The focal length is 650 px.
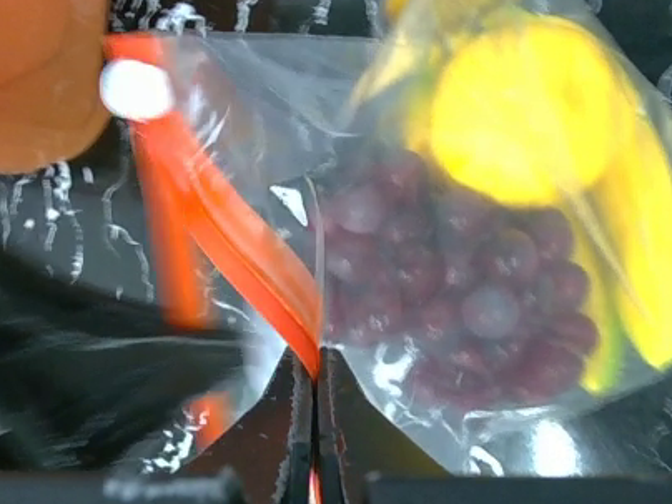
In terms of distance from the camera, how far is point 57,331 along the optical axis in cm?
19.7

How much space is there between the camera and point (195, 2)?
0.395 metres

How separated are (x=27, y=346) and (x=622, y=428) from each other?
280 mm

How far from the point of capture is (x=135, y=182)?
0.413 meters

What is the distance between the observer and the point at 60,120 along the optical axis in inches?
14.72

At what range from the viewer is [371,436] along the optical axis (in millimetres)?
93

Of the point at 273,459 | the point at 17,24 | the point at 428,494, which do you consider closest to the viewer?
the point at 428,494

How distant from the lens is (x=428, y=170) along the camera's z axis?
0.853ft

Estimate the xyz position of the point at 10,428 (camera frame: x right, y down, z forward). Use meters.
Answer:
(-0.095, 0.051, 0.185)

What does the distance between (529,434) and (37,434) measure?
24.6cm

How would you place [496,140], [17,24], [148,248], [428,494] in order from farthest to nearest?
[148,248] > [17,24] > [496,140] > [428,494]

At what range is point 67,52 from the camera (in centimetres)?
35.7

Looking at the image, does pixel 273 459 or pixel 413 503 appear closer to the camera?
pixel 413 503

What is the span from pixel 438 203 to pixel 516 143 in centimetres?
3.7

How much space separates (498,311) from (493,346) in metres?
0.014

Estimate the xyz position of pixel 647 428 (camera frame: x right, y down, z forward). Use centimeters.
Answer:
(15.6, 8.8, 32.3)

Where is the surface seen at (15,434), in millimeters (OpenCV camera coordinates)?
(-95, 54, 188)

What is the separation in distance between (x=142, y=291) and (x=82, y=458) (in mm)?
208

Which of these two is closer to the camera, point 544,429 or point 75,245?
point 544,429

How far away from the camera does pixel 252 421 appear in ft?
0.326

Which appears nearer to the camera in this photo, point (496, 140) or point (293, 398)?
point (293, 398)

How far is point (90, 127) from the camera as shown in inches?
15.98

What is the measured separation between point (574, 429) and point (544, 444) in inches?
0.68
